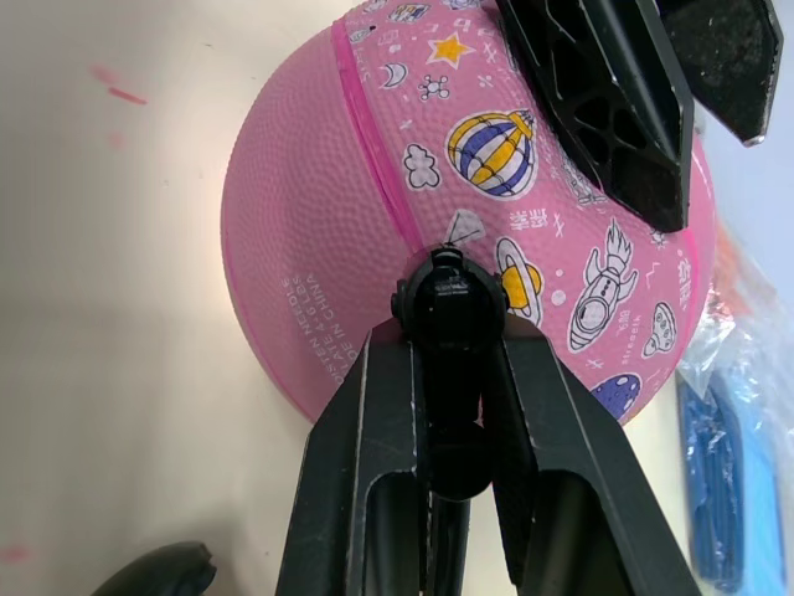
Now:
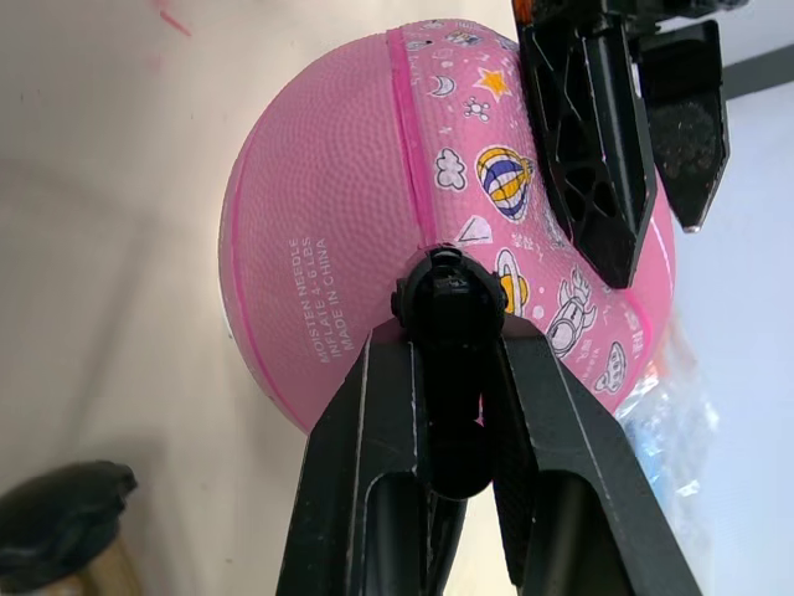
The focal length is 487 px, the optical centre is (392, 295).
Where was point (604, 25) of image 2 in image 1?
out of view
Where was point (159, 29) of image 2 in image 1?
[113, 105]
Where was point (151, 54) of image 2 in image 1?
[110, 132]
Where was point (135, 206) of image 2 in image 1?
[128, 291]
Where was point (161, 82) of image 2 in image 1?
[127, 158]
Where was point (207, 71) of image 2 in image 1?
[172, 133]
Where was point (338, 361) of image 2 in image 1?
hidden
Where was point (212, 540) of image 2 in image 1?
out of view
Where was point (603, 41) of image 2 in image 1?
out of view
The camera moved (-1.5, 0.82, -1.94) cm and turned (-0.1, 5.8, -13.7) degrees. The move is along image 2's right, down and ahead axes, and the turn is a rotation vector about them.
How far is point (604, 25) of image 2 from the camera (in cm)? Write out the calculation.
In image 1: out of view, so can't triangulate
Depth ≈ 12.1 cm
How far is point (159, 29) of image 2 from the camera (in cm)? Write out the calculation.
In image 1: (113, 105)
Lens distortion: small
Without the rotation = (113, 105) rotated by (0.1, -5.8, 13.7) degrees = (102, 22)
Shift in x = 102 - 159 = -57 px
Pixels from centre = 102 - 392 = -290 px
Depth = (focal length · move right - pixels from centre · move ahead) / shift = (487 · (-1.5) - (-290) · (-1.94)) / (-57) = (-730.5 - 562.6) / (-57) = -1293.1 / (-57) = 22.7 cm
